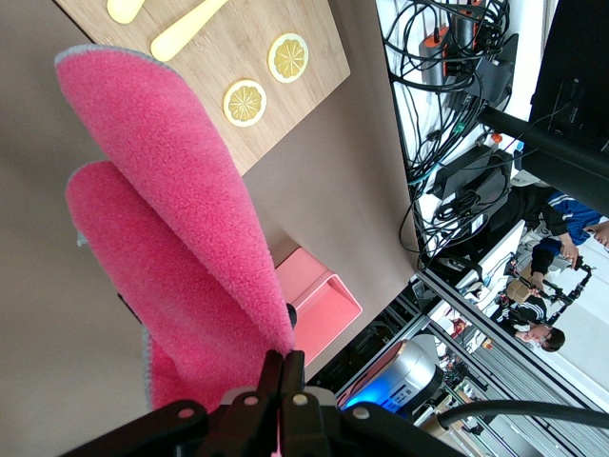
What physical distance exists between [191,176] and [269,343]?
0.263 ft

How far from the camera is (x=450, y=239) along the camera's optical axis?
1.270 meters

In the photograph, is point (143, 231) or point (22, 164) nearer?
point (143, 231)

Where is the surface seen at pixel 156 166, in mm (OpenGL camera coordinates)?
(-65, 29, -158)

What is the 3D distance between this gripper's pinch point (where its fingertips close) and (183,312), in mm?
58

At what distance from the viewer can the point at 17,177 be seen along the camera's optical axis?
1.221 ft

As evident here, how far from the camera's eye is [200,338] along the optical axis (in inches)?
7.11

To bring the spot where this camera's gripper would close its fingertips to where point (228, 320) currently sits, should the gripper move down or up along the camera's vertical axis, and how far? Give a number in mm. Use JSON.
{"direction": "up", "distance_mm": 20}

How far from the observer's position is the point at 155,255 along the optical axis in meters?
0.181

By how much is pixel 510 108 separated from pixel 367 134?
55.2 centimetres

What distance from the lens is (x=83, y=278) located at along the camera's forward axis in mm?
487

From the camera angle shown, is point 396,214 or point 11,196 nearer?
point 11,196

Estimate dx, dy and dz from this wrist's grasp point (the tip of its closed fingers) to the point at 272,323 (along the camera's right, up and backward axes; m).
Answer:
(-0.005, 0.023, 0.005)

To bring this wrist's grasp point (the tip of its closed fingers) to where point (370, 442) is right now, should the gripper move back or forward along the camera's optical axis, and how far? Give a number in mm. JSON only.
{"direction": "back", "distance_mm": 64}

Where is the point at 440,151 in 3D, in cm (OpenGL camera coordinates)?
(31.0, 18.9, -86.1)

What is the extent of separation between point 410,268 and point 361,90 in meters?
0.767

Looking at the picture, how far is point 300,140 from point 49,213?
1.153ft

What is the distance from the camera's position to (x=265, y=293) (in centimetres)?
16.1

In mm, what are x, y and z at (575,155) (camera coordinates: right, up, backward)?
(530, 152, -723)

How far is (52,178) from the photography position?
0.393m

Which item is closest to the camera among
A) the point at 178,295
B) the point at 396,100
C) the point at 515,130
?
the point at 178,295

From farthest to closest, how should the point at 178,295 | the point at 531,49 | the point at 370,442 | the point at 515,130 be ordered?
the point at 531,49, the point at 515,130, the point at 178,295, the point at 370,442

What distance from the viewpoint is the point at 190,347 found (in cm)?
18.1

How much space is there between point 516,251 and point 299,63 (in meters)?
2.161

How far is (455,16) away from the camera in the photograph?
61.5 centimetres

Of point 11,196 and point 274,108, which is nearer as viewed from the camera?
point 11,196

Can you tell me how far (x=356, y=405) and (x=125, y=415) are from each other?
77.9 cm
